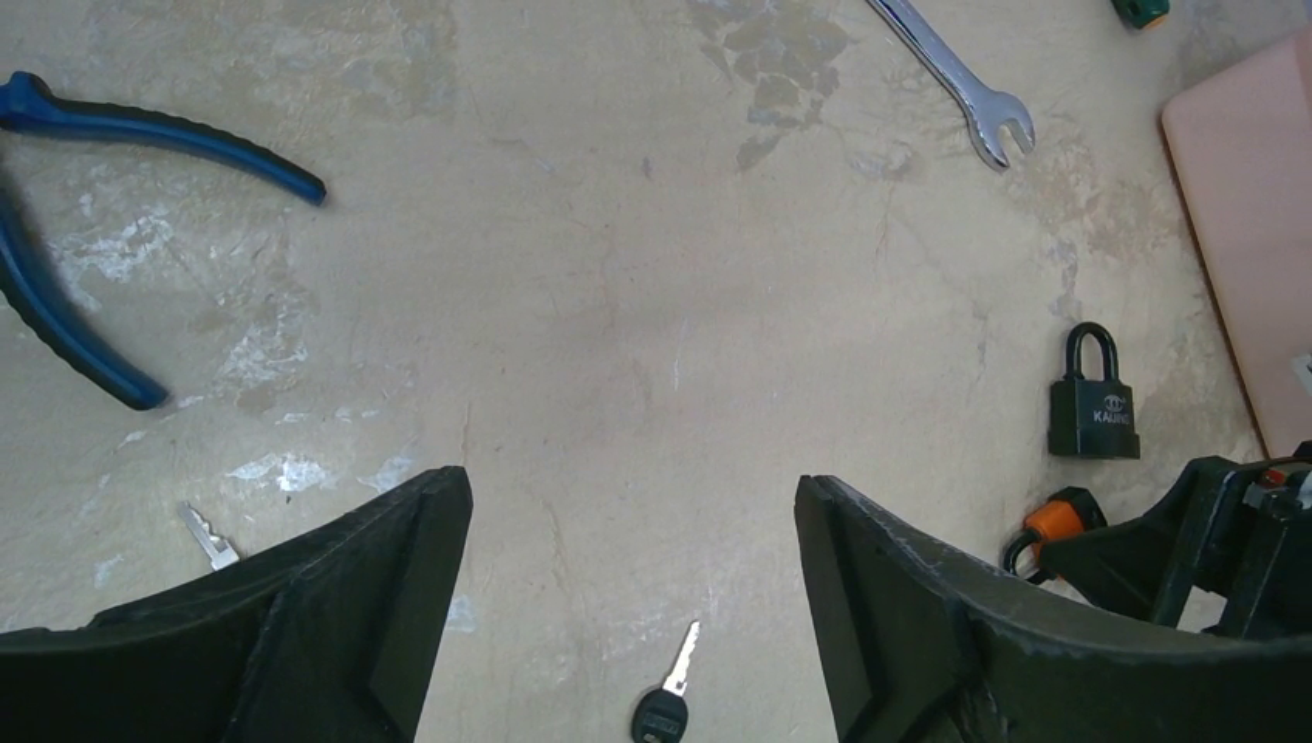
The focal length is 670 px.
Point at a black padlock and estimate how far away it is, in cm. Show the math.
Position in the image: (1091, 424)
Opposite edges: (1051, 389), (1131, 391)
Span in pixels = sqrt((1131 - 1051)^2 + (391 - 389)^2) = 80 px
Real span: about 5.1 cm
Distance = focal length * real span / span in pixels = 670 * 5.1 / 80 = 42.7 cm
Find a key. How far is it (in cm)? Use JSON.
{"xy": [662, 708], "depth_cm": 32.1}
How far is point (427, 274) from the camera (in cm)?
30.2
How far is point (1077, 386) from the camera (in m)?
0.41
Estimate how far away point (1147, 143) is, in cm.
47.9
